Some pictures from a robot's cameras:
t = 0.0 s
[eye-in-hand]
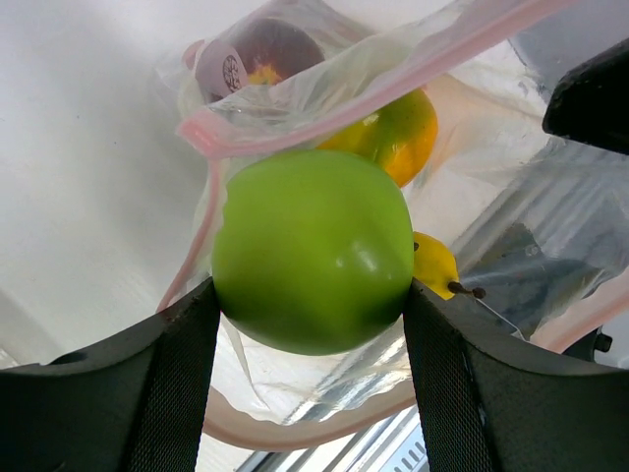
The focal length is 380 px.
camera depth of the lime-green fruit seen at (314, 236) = 11.4 cm
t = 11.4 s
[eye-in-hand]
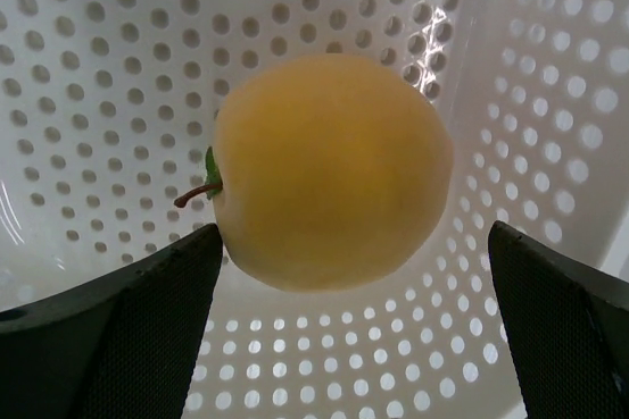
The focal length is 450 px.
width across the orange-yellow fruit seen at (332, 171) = 7.3 cm
